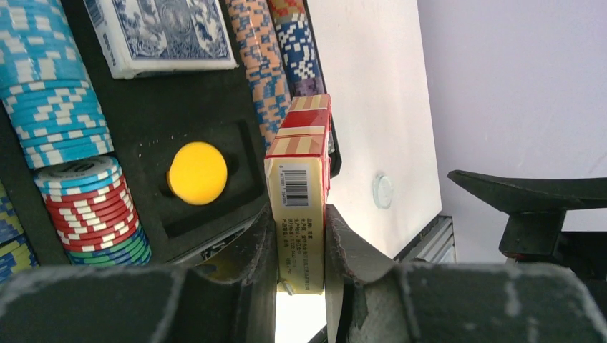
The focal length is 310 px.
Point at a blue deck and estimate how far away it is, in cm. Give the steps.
Position in the image: (168, 32)
Edges: (98, 39), (228, 39)
Span in pixels = 228 - 98 = 130 px
Actual span ≈ 8.9 cm
Distance from the camera = focal length · actual span / span in pixels = 310 · 8.9 / 130 = 21.2 cm
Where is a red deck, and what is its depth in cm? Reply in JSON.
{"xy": [300, 164], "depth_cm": 10.7}
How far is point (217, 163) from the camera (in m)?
0.254
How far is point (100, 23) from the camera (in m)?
0.174
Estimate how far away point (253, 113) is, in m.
0.263
